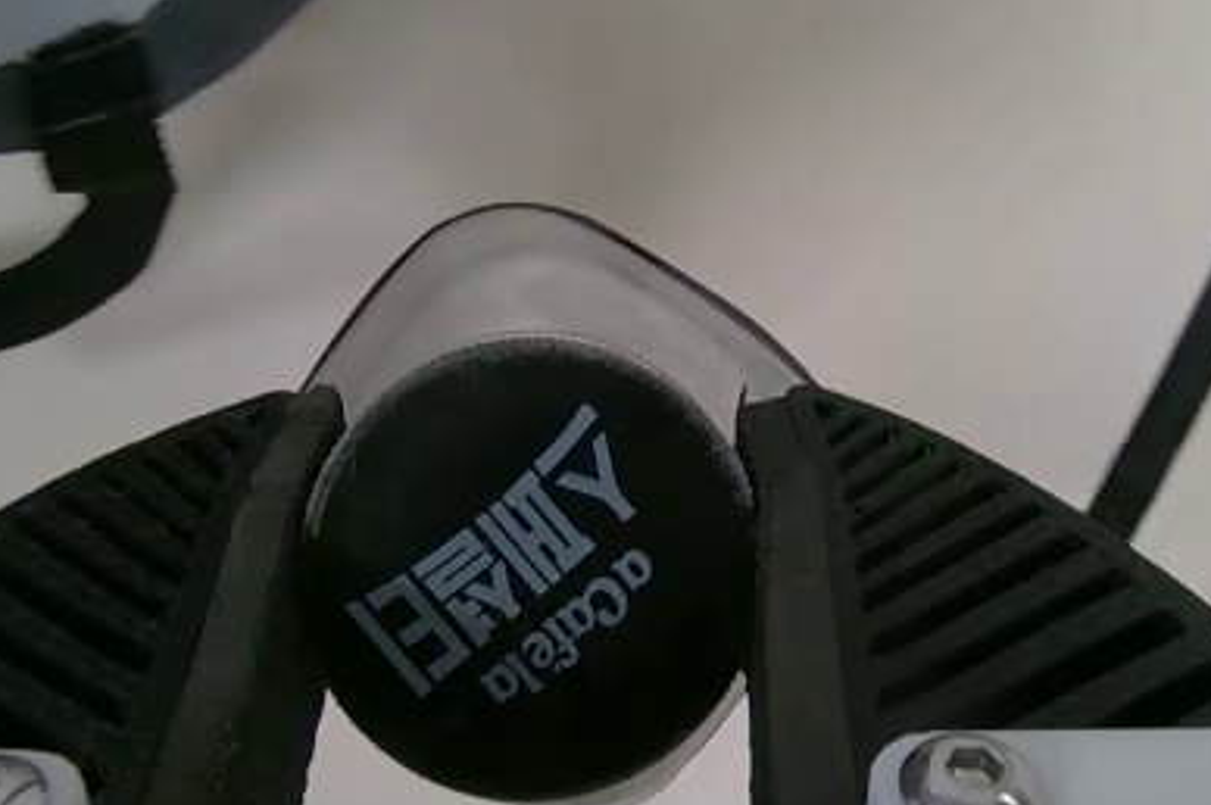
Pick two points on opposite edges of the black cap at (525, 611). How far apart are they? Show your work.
Physical span ≈ 3.7 cm
Edge pixels: (525, 341), (525, 800)
Span in pixels = 800 - 341 = 459 px
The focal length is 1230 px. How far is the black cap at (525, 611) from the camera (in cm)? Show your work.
Depth = focal length * physical span / span in pixels = 1230 * 3.7 / 459 = 9.9 cm
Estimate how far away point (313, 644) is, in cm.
10.0
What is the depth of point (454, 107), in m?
0.408
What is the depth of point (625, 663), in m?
0.099
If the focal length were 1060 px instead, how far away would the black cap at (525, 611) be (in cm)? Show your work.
Depth = focal length * physical span / span in pixels = 1060 * 3.7 / 459 = 8.5 cm
